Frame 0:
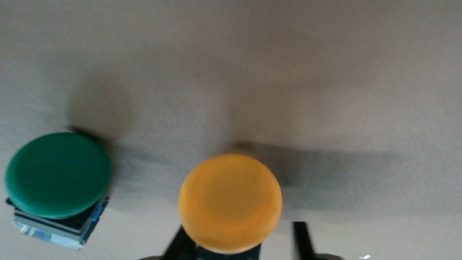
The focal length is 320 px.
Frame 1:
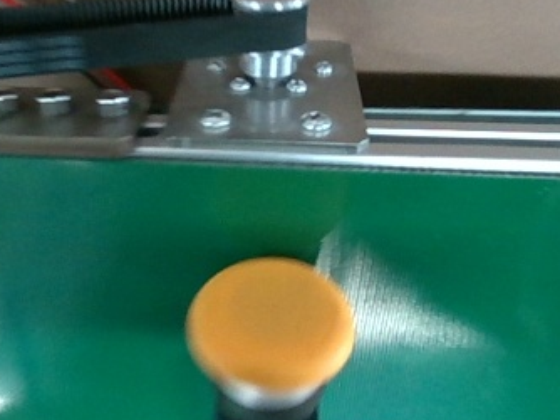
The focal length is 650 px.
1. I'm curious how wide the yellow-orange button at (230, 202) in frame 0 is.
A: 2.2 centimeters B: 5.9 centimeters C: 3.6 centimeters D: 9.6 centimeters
C
